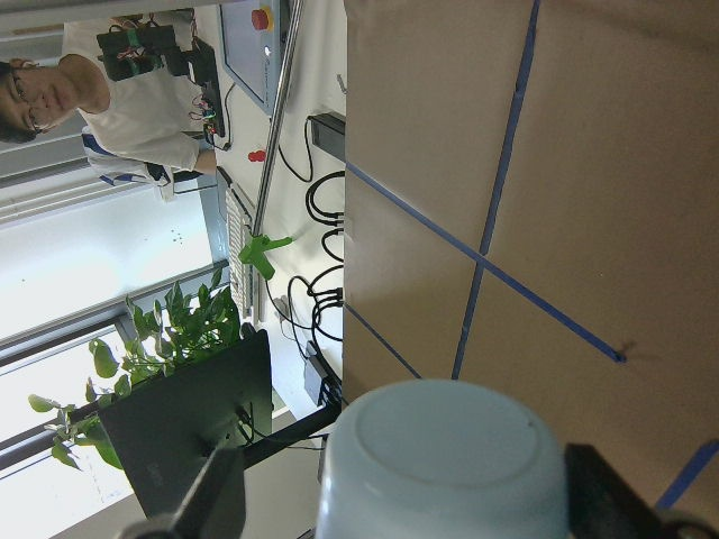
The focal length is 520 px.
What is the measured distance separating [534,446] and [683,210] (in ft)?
0.92

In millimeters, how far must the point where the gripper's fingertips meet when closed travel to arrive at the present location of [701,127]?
288

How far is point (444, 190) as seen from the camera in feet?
1.74

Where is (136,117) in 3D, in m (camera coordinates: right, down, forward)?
(-0.622, -0.405, 1.410)

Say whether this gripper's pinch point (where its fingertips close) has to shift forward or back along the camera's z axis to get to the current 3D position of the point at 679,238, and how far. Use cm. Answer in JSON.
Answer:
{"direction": "forward", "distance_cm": 19.1}

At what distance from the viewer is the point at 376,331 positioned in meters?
0.77

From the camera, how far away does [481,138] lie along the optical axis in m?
0.46

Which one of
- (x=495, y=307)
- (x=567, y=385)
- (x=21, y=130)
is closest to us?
(x=567, y=385)

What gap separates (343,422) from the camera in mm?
146

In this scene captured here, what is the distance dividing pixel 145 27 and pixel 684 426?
1.11m

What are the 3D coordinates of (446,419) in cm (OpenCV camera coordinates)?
(2.2, 4.2, 14.2)

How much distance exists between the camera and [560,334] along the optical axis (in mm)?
471

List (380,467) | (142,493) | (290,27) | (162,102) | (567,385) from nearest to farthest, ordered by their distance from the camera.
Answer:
(380,467)
(567,385)
(290,27)
(142,493)
(162,102)

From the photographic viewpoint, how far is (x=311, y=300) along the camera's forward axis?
1.10 m

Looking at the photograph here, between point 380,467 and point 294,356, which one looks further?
point 294,356

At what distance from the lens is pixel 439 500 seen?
11.7cm

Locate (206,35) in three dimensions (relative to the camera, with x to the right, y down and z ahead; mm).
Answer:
(-325, -471, 1057)

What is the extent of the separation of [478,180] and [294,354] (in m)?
0.90

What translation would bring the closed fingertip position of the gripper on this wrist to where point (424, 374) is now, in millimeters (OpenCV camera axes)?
(67, 85, 537)

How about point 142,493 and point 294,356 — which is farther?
point 294,356

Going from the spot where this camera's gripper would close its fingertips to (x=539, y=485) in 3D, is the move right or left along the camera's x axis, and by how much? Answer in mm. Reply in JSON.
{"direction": "right", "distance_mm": 30}

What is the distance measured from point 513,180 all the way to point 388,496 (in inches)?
14.74

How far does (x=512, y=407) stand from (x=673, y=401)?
0.33 meters

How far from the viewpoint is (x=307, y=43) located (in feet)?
2.50

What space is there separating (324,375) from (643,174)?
2.896 feet

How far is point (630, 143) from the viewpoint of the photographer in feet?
1.16

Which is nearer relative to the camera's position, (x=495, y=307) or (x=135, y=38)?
(x=495, y=307)
